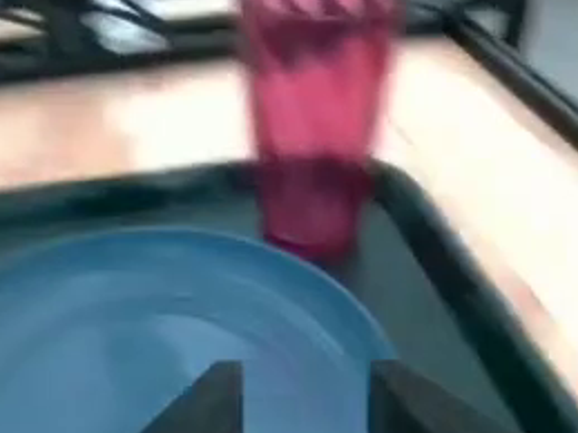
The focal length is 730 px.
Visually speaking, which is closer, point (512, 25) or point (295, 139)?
point (295, 139)

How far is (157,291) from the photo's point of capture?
1.280 ft

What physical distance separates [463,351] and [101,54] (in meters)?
0.43

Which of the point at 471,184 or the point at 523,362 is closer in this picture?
the point at 523,362

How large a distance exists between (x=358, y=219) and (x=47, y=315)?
0.619 feet

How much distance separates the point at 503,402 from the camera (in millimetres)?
355

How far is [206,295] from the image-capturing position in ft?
1.27

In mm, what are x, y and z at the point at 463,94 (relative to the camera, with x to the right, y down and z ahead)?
(146, -102, 632)

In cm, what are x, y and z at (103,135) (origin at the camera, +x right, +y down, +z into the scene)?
(-14.8, -6.4, 56.5)

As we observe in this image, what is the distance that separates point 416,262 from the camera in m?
0.44

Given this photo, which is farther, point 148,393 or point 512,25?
point 512,25

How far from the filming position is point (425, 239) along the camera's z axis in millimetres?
439

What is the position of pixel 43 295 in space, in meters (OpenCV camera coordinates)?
(-0.134, 0.043, 0.379)

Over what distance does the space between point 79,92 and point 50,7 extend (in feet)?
0.26

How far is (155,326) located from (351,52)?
173 mm

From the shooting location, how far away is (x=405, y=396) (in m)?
0.09

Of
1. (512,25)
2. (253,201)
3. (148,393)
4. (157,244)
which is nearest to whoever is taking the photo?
(148,393)

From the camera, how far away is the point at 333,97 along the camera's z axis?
0.37 m

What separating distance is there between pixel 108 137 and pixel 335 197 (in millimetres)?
232

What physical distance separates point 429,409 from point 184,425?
0.096 ft

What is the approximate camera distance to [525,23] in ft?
2.41

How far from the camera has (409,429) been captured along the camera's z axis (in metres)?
0.08

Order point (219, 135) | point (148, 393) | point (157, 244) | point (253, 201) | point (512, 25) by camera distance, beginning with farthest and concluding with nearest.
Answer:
point (512, 25)
point (219, 135)
point (253, 201)
point (157, 244)
point (148, 393)
